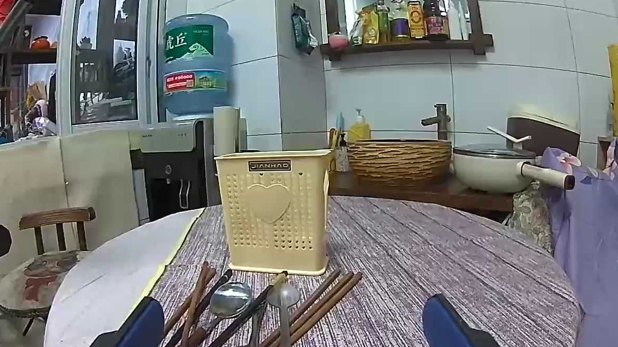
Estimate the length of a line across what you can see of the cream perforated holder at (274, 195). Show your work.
Physical size ≈ 13.3 cm
Opposite edges: (224, 216), (326, 212)
Size in pixels = √((326 − 224)² + (216 − 212)²) = 102 px
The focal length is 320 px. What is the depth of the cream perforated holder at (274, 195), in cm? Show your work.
Distance from the camera = focal length × physical size / size in pixels = 320 × 13.3 / 102 = 41.7 cm
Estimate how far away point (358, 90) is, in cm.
138.1
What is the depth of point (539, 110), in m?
0.858
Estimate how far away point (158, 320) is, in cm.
9.9
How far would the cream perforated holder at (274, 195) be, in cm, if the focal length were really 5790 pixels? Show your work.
Distance from the camera = focal length × physical size / size in pixels = 5790 × 13.3 / 102 = 755.0 cm
